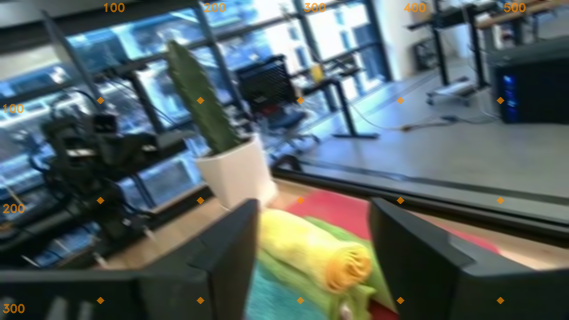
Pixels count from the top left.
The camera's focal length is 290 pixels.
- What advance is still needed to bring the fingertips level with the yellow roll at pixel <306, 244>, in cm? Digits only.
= 14.0
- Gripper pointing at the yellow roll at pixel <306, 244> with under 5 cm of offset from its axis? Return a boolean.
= false
